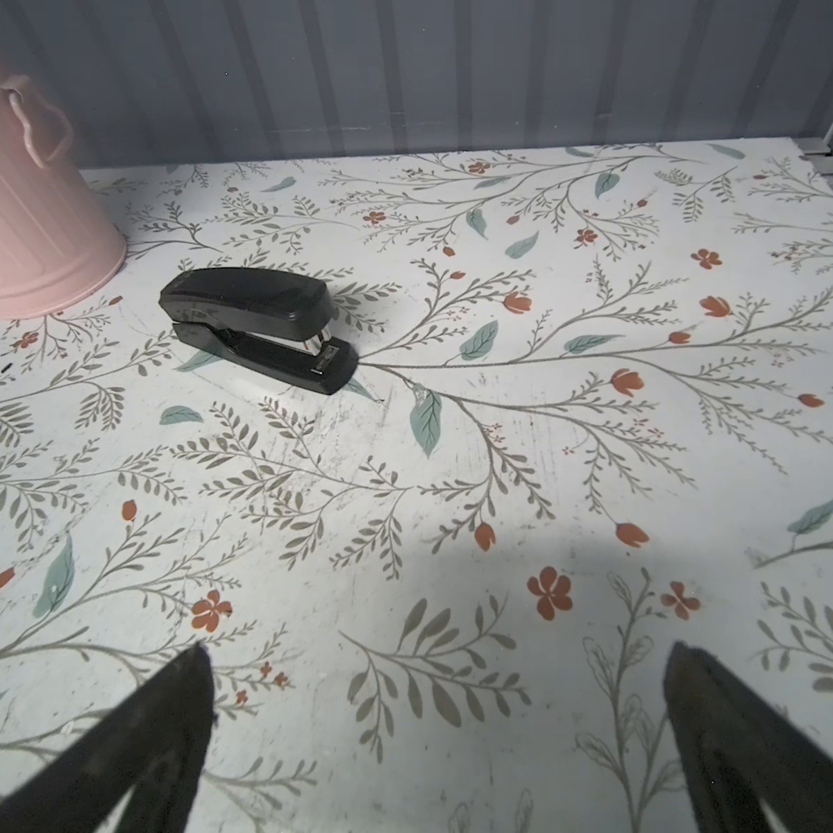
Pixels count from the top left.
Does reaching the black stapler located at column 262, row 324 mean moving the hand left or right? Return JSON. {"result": "left"}
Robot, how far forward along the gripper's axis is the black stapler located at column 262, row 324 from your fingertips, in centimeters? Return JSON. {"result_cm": 15.4}
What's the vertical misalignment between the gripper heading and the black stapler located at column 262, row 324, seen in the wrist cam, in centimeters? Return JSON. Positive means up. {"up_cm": 2.1}
